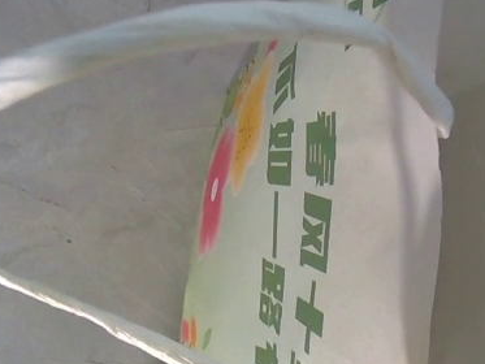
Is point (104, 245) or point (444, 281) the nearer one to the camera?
point (444, 281)

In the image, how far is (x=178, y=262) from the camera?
13.30 inches

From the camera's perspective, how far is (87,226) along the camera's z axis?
0.33 meters

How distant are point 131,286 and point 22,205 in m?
0.08

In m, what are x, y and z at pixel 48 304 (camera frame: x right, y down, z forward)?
(-0.118, 0.076, 0.319)

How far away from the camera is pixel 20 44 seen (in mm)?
324

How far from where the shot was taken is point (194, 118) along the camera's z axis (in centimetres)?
34.6

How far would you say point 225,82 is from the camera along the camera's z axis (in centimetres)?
35.2

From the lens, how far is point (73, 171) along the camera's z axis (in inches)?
12.86

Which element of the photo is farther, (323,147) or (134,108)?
(134,108)

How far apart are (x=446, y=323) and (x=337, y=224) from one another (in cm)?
17.2

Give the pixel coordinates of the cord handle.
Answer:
(138, 30)

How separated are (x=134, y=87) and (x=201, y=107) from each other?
45mm

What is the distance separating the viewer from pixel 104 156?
0.33m

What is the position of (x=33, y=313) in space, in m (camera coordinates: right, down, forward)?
(-0.127, 0.080, 0.316)

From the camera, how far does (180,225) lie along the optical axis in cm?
34.0

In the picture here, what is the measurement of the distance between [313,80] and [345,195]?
40 mm

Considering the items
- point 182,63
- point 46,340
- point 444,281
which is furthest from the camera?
point 182,63
